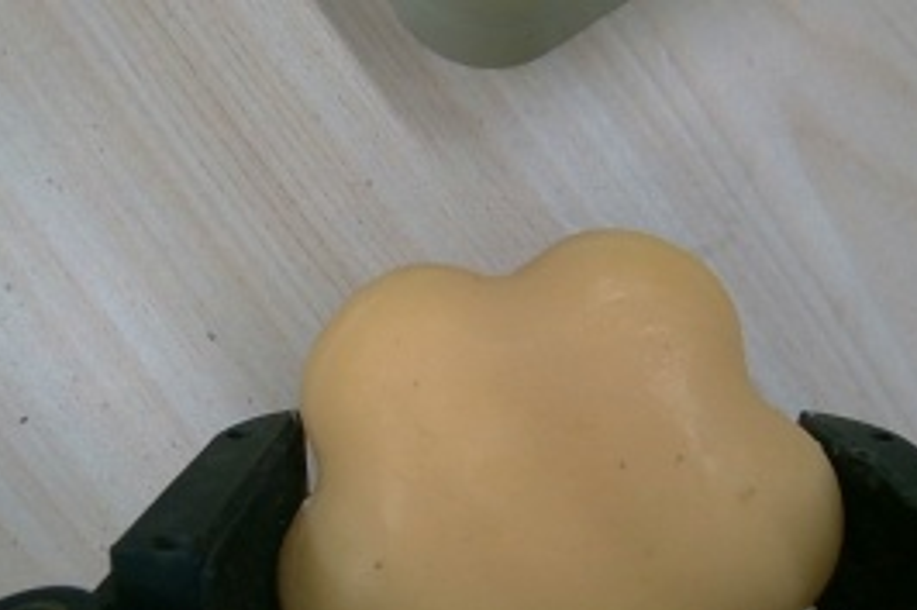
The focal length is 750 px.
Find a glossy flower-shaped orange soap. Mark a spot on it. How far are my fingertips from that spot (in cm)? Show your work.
Where the fingertips would meet: pixel (540, 456), depth ≈ 11.2 cm
Glossy flower-shaped orange soap: pixel (567, 529), depth ≈ 7.4 cm
Forward = object depth - fingertip depth = 7.4 - 11.2 = -3.8 cm
Right of the fingertips ≈ 0.0 cm
Down from the fingertips ≈ 0.5 cm
Distance = sqrt(forward^2 + right^2 + down^2) = sqrt((-3.8)^2 + 0.0^2 + 0.5^2) = 3.8 cm
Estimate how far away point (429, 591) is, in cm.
7.3
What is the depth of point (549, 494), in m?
0.075
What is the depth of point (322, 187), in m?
0.145
